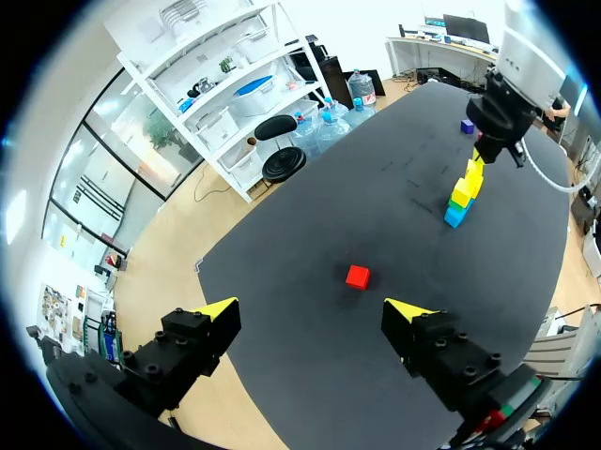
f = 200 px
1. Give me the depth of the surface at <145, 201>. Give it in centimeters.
That's 244.5 centimetres.
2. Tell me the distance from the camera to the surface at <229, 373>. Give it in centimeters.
The camera is 103.9 centimetres from the surface at <229, 373>.
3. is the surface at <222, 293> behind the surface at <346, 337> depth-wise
Yes.
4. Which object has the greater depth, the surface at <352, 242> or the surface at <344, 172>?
It's the surface at <344, 172>.
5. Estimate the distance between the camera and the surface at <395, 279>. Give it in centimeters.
30.1 centimetres, roughly.
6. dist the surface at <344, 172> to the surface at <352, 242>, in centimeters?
I'd say 18.9 centimetres.
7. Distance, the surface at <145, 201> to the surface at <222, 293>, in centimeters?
About 332.8 centimetres, straight-line.
